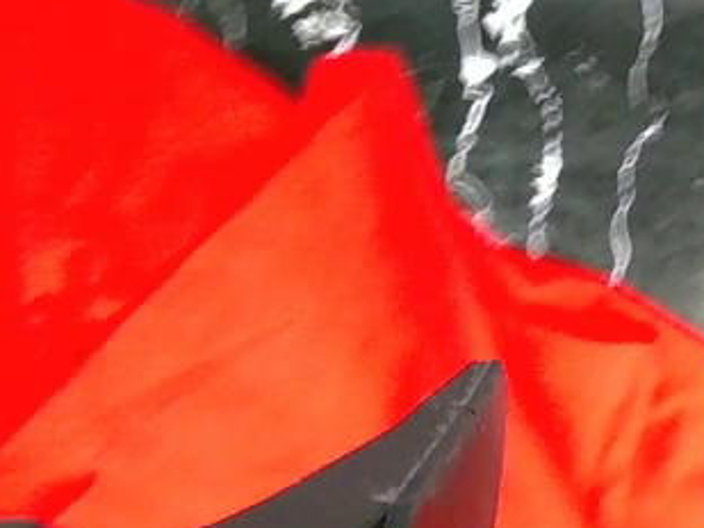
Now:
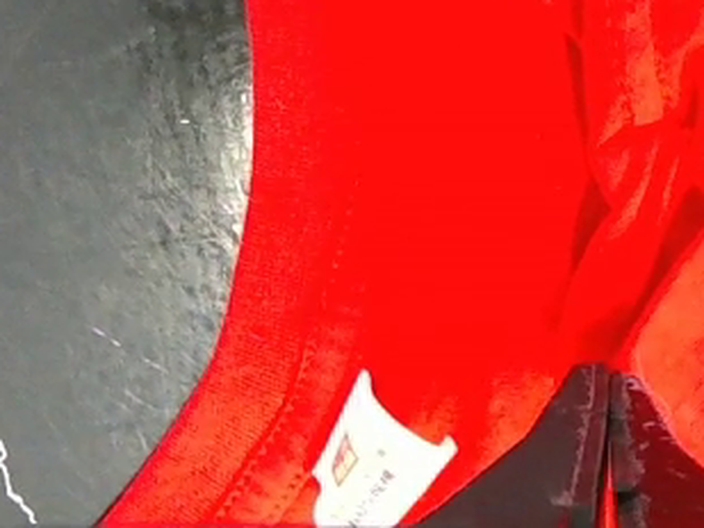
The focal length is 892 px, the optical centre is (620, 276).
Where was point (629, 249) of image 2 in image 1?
[40, 382]
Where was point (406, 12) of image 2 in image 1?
out of view
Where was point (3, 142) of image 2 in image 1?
out of view
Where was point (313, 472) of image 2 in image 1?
out of view
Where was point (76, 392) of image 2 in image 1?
out of view
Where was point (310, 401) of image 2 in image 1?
out of view
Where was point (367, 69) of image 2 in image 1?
out of view
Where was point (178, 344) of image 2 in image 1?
out of view
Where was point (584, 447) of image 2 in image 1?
on the gripper
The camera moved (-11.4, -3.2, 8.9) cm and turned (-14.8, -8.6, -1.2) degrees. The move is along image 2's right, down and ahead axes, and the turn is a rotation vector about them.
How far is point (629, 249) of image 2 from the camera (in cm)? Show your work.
Same point in image 1: (40, 382)
Lens distortion: too large to triangulate
Estimated depth ≈ 15.4 cm
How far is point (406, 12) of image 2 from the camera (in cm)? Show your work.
Same point in image 1: out of view, so can't triangulate
Estimated depth ≈ 13.9 cm
